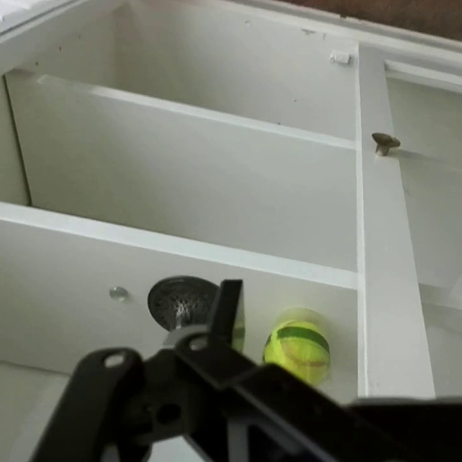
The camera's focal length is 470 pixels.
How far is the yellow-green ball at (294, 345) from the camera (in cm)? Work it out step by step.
Physical span ≈ 5.9 cm
Endpoints: (271, 334), (329, 362)
Apparent span = √((329 - 271)² + (362 - 334)²) = 64 px
Distance = focal length · physical span / apparent span = 470 · 5.9 / 64 = 43.3 cm
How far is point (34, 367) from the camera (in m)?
0.577
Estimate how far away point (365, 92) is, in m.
0.761
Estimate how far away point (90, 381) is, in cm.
10.0
